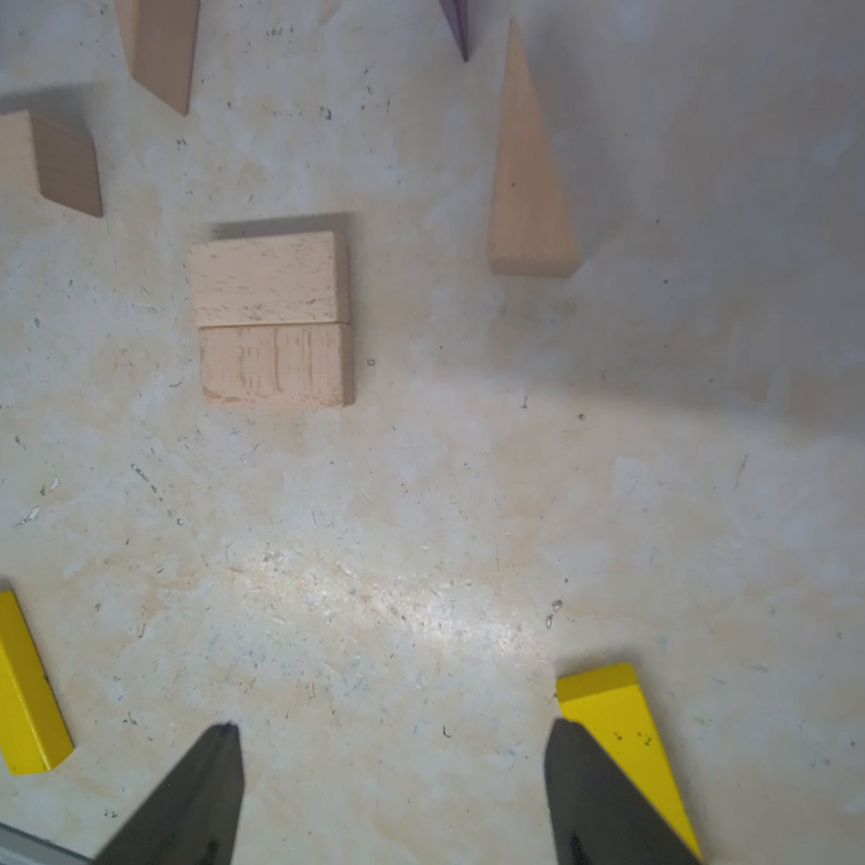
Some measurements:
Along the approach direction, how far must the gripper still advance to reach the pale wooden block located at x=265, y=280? 0.121 m
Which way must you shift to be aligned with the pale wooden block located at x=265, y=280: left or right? left
